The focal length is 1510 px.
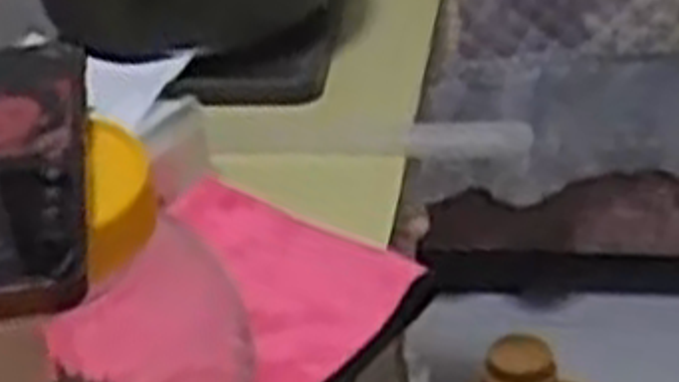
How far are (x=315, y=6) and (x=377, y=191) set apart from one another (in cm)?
13.6

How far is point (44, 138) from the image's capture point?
0.473 metres

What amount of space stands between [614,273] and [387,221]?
0.684 metres

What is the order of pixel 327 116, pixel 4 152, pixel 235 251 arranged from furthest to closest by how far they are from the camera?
1. pixel 327 116
2. pixel 235 251
3. pixel 4 152

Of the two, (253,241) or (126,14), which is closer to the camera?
(253,241)

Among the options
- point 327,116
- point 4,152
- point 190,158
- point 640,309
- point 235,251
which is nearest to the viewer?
point 4,152

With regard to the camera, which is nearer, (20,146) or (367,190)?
(20,146)

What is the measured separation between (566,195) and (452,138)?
61.3cm

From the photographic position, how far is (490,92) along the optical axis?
136.3cm

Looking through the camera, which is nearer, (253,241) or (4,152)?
(4,152)

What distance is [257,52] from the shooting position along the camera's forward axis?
37.54 inches

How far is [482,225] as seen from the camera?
1484 mm

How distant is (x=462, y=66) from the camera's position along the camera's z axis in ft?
4.428

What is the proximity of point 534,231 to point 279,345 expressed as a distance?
84.5 cm

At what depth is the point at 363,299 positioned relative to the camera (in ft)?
2.331

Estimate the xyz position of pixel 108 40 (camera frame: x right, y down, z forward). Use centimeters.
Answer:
(-14.8, -9.6, 96.7)

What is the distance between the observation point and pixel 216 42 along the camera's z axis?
963 millimetres

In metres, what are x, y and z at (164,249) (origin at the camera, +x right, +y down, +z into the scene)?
(-0.062, 0.021, 0.534)

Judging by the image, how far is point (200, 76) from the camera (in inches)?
36.07

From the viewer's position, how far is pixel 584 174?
1.467m

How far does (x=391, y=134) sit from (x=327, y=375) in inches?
9.31

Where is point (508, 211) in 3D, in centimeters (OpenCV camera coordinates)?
(16.2, 2.0, 146.8)

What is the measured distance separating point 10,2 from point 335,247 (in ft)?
1.401
